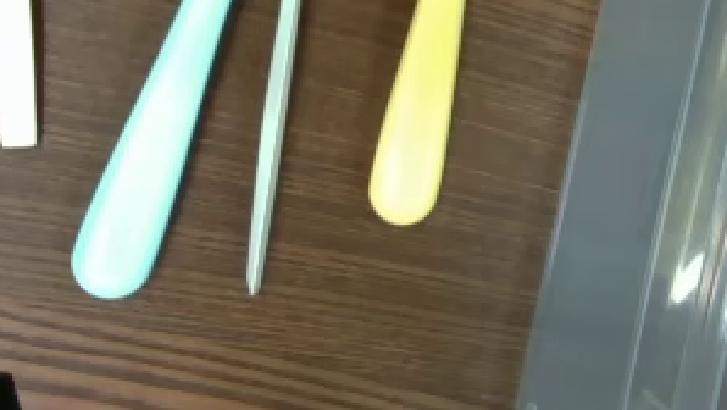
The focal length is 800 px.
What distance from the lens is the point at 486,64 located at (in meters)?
0.25

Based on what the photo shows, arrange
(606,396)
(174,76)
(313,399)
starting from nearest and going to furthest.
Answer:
1. (174,76)
2. (313,399)
3. (606,396)

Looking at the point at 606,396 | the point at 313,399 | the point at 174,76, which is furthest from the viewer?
the point at 606,396

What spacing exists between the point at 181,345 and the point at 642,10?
0.18m

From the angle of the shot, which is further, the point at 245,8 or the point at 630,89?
the point at 630,89

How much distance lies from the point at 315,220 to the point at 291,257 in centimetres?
1.3

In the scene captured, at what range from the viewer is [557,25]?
25.6 cm

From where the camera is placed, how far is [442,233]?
255mm

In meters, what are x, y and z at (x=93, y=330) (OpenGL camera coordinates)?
(-0.077, -0.035, -0.235)

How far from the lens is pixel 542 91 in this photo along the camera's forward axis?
25.7cm

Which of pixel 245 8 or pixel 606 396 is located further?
pixel 606 396

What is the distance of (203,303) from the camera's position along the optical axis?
0.24m

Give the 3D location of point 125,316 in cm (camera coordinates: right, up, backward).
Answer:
(-6.8, -3.1, -23.6)

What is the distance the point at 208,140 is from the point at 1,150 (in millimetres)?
56

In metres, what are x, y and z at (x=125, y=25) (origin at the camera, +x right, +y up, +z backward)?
(-0.068, 0.052, -0.227)

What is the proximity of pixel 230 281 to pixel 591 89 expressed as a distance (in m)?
0.13

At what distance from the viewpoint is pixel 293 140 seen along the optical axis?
241 mm

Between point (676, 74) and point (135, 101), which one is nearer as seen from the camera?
point (135, 101)

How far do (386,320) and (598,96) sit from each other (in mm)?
103

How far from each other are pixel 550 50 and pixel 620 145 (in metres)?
0.04

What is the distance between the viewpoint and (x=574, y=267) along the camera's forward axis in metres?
0.27

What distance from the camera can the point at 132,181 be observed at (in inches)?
8.93

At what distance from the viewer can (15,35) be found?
219 millimetres
